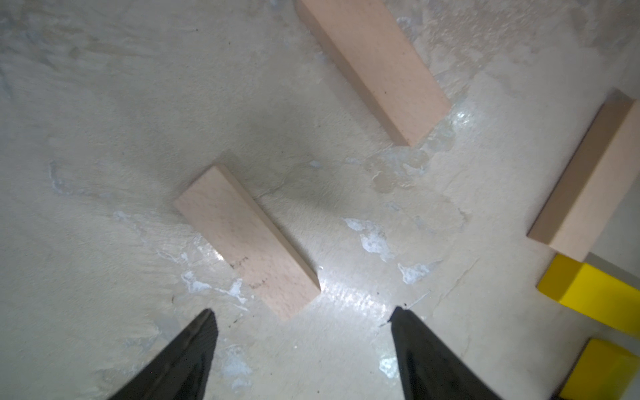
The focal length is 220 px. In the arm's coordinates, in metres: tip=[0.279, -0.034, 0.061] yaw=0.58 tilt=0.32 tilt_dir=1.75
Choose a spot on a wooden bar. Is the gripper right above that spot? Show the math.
Wooden bar: at (356, 31)
Spot straight below the gripper: (304, 278)
Gap right in the image: about 0.026 m
Gap up in the image: about 0.120 m
Image right, in the arm's axes = (cos(yaw), sin(yaw)) = (cos(0.58), sin(0.58)) = (0.836, 0.548)
Image up, in the arm's axes = (-sin(yaw), cos(yaw)) = (-0.548, 0.836)
Move = gap right * image right + gap up * image up = 0.026 * (0.836, 0.548) + 0.120 * (-0.548, 0.836) = (-0.044, 0.115) m
Target = tip + move = (0.279, -0.034) + (-0.044, 0.115) = (0.235, 0.081) m
Length of the move = sqrt((-0.044)^2 + 0.115^2) = 0.123 m
Lined up (within 0.02 m)? 0.123 >= 0.02, so no
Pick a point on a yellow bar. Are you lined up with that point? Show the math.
Yellow bar: at (574, 282)
Spot straight below the gripper: (304, 278)
Gap right in the image: about 0.175 m
Gap up in the image: about -0.012 m
Image right, in the arm's axes = (cos(yaw), sin(yaw)) = (cos(0.58), sin(0.58)) = (0.836, 0.548)
Image up, in the arm's axes = (-sin(yaw), cos(yaw)) = (-0.548, 0.836)
Move = gap right * image right + gap up * image up = 0.175 * (0.836, 0.548) + (-0.012) * (-0.548, 0.836) = (0.153, 0.086) m
Target = tip + move = (0.279, -0.034) + (0.153, 0.086) = (0.432, 0.052) m
Length of the move = sqrt(0.153^2 + 0.086^2) = 0.176 m
Lined up (within 0.02 m)? 0.176 >= 0.02, so no
